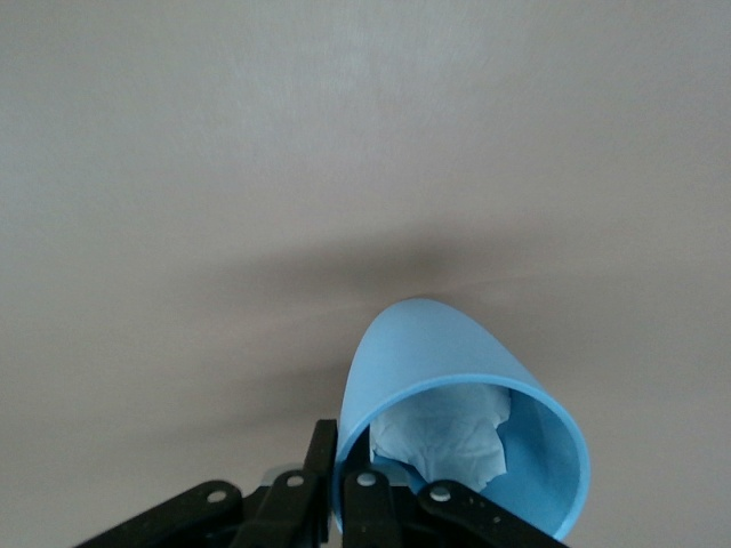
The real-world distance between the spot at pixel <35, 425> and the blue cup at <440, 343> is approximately 27.0 centimeters.
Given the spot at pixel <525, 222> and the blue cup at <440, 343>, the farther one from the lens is the spot at pixel <525, 222>.
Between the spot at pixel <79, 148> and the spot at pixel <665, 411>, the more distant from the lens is the spot at pixel <665, 411>.
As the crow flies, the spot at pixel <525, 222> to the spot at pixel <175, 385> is 22.3 centimeters.
